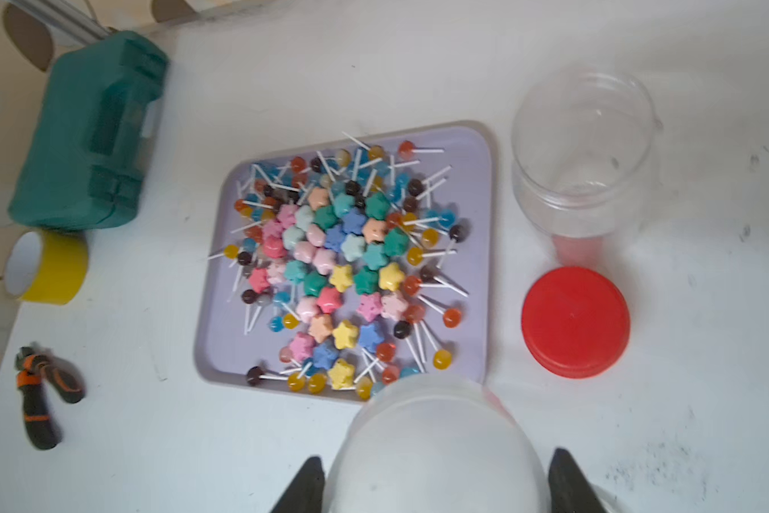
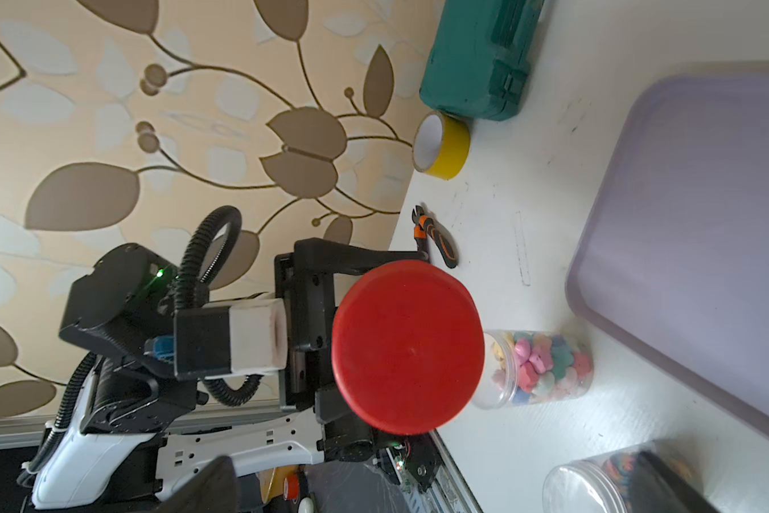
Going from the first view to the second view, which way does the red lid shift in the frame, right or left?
left
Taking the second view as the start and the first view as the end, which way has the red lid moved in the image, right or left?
right
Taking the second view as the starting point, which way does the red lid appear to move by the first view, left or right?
right
